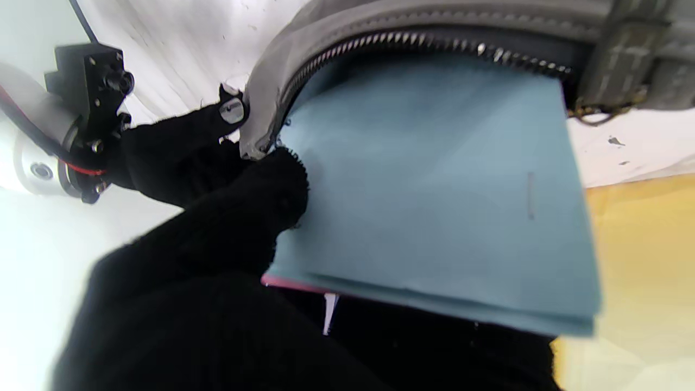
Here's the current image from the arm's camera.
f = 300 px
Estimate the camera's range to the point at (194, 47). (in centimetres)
34.8
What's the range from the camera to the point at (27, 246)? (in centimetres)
57.1
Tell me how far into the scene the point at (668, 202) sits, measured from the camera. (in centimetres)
35.7
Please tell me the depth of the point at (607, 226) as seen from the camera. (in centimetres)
40.2
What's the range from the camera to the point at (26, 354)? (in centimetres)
56.1
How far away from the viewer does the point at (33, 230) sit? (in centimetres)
58.1
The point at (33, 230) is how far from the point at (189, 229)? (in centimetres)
78.6
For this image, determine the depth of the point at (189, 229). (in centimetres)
6.4
